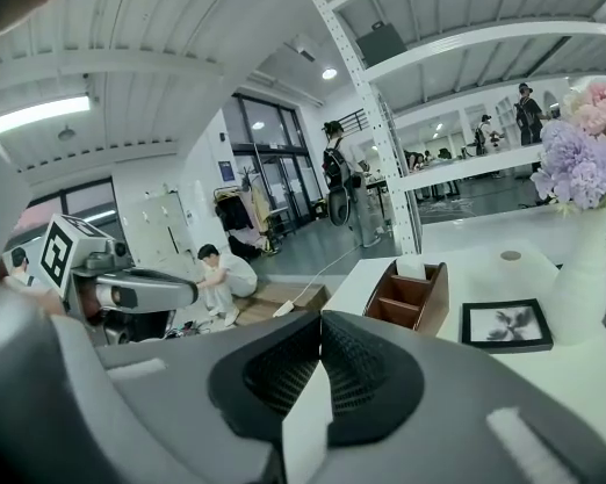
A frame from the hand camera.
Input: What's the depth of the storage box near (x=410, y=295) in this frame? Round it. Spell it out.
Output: twenty-nine centimetres
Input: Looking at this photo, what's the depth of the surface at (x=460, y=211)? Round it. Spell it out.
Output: one hundred ninety-three centimetres
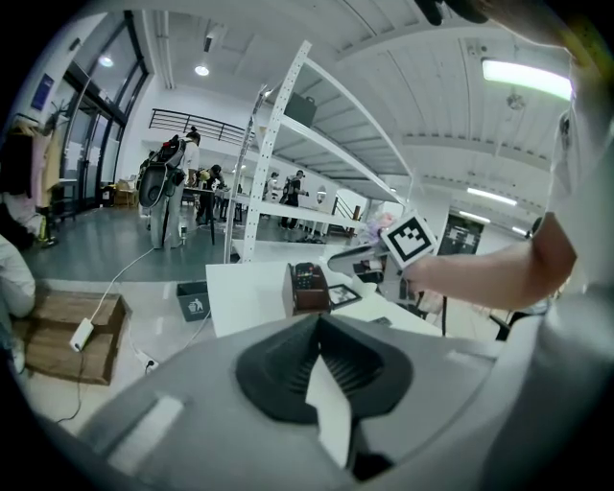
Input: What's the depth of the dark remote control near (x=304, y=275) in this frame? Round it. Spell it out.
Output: thirty-five centimetres
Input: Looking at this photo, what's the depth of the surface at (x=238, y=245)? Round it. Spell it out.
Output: one hundred two centimetres
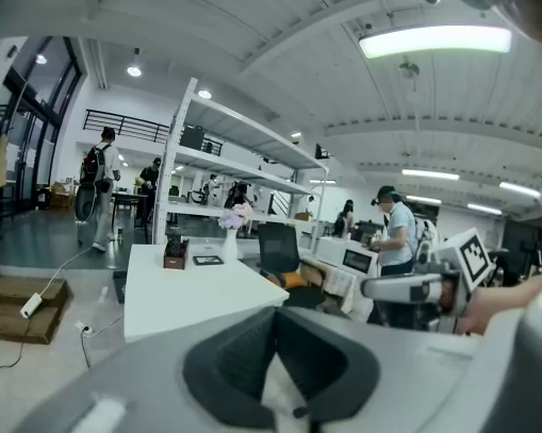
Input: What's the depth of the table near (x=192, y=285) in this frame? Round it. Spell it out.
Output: fifty-nine centimetres
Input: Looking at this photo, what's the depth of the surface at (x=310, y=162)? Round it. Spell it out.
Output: two hundred thirteen centimetres
